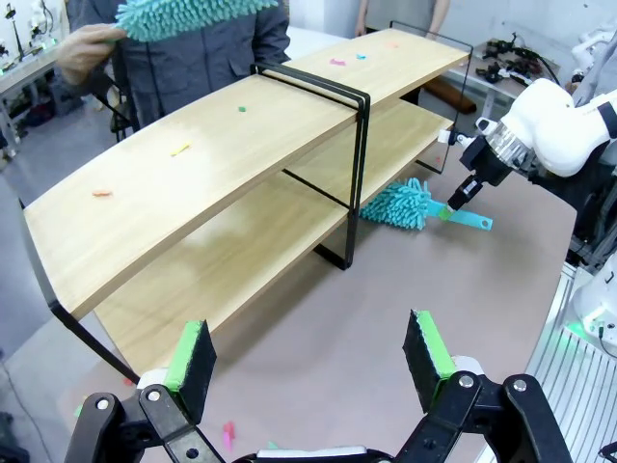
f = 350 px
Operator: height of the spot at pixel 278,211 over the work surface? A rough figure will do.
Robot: approx. 16 cm
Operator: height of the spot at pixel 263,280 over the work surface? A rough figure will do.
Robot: approx. 16 cm
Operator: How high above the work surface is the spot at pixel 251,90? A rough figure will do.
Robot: approx. 34 cm
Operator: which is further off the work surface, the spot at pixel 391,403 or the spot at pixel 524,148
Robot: the spot at pixel 524,148
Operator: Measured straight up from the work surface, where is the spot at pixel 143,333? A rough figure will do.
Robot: approx. 16 cm
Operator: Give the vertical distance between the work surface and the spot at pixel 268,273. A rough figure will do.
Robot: approx. 16 cm
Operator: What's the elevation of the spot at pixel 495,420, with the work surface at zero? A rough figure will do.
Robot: approx. 45 cm
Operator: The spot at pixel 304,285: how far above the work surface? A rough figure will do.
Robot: approx. 0 cm
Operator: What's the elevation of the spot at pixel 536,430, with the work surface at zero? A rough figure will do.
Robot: approx. 47 cm
